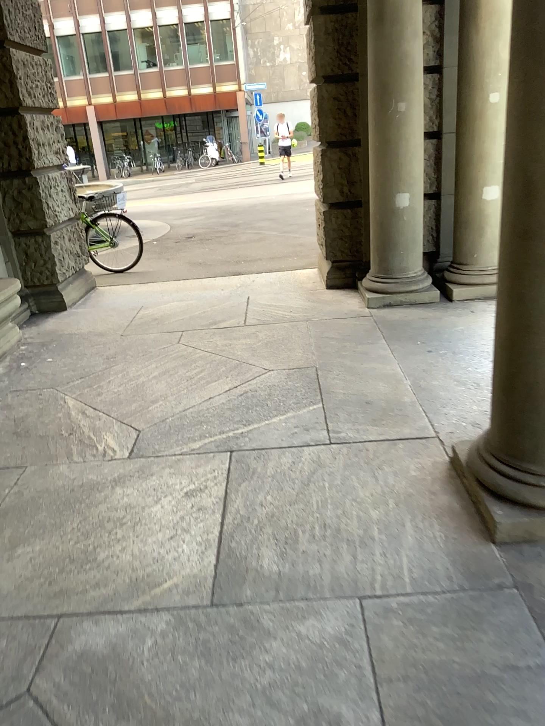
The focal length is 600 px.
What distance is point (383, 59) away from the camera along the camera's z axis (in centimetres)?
447

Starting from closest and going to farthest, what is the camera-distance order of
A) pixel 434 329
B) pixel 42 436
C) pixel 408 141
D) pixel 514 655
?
pixel 514 655, pixel 42 436, pixel 434 329, pixel 408 141

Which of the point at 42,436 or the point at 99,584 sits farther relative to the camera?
the point at 42,436

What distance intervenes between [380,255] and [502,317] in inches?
118

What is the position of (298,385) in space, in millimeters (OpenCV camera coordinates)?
(158, 180, 3553)

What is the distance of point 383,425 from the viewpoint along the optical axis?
9.89ft

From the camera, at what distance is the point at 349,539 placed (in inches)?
87.8

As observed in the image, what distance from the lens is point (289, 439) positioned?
9.77ft

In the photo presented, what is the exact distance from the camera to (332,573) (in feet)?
6.78

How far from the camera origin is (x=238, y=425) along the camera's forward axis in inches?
124

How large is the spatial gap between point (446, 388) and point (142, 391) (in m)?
1.78

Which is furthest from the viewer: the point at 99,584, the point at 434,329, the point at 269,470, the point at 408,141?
the point at 408,141

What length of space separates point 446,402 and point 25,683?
228 centimetres

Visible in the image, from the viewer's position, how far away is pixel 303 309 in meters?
4.91

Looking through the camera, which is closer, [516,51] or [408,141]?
[516,51]

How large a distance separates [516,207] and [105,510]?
195cm

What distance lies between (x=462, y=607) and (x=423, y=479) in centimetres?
71

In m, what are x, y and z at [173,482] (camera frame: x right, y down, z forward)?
(-0.44, 0.57, 2.69)

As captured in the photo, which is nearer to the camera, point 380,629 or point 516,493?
point 380,629

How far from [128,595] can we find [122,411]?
151 cm

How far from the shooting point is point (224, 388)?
3605 mm

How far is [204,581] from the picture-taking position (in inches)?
82.0

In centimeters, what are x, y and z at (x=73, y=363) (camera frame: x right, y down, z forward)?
(-139, 6, 425)
